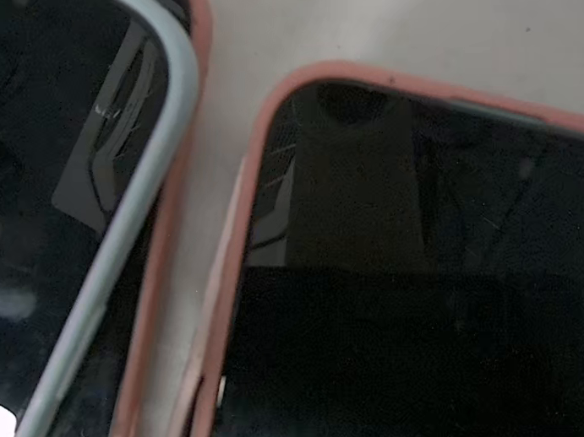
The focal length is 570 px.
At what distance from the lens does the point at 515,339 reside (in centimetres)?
9.4

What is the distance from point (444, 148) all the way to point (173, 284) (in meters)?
0.072

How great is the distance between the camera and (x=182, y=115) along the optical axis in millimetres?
93

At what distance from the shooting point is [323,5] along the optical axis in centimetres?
12.0

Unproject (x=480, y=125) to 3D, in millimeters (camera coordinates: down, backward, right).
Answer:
(-14, -89, 30)

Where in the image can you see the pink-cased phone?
(415, 355)

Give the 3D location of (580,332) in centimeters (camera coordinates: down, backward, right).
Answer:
(1.8, -9.4, 4.8)

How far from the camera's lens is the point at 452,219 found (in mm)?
91

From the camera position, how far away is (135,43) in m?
0.091

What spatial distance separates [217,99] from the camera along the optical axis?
12.5 centimetres

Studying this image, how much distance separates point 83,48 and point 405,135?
5.3 centimetres

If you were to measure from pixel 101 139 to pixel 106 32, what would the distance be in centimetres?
1.6

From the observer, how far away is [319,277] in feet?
0.308

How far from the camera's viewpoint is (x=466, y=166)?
90 mm

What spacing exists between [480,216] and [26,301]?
0.250 ft
